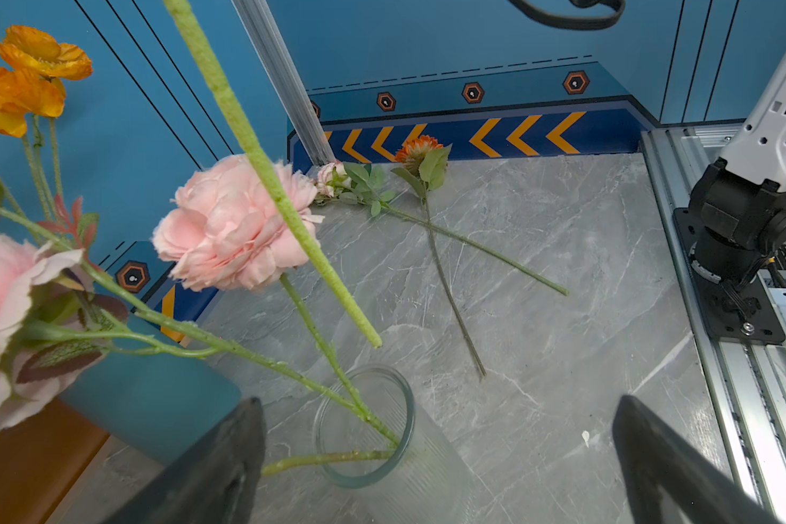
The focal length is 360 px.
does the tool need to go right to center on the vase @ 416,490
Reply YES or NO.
NO.
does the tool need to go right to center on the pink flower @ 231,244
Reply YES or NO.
NO.
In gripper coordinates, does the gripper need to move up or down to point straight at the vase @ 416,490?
You'd move down.
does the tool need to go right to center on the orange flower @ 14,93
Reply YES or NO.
NO.
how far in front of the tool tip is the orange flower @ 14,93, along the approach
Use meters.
That'd be 0.217 meters.
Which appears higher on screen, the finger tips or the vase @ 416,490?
In the image, the finger tips appear higher than the vase @ 416,490.
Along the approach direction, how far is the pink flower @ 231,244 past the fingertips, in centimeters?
8.1 centimeters forward.
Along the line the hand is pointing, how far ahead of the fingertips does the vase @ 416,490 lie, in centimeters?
That'd be 7.2 centimeters.
